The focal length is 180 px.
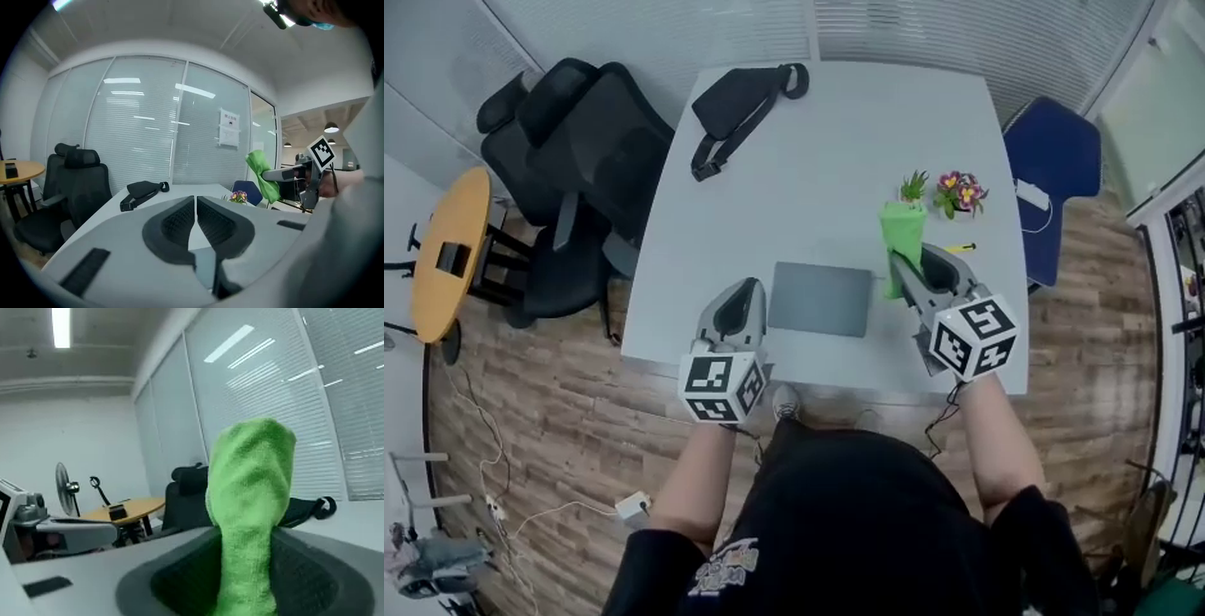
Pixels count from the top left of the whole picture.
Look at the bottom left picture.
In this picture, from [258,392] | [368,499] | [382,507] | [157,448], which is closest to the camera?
[382,507]

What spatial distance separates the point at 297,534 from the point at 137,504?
7.098 feet

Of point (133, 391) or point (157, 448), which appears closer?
point (157, 448)

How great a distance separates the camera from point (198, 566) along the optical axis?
86mm

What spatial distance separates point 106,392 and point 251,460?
3.85m

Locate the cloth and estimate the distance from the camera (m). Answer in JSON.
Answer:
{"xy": [245, 544], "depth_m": 0.094}

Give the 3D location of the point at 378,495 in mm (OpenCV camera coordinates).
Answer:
(789, 182, 526)

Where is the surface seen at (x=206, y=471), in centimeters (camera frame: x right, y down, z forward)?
(10.1, 7.3, 138.2)

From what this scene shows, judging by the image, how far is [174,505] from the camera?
1.47 m

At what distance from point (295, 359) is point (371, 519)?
825 millimetres

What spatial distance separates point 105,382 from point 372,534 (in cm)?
358.9

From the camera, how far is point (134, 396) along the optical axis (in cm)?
332.7

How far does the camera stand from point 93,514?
2.04 meters

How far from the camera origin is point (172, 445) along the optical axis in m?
2.24

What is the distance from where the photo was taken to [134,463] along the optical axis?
3540mm

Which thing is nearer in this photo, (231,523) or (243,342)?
(231,523)

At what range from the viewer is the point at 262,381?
944 millimetres

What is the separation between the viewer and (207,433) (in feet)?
5.08
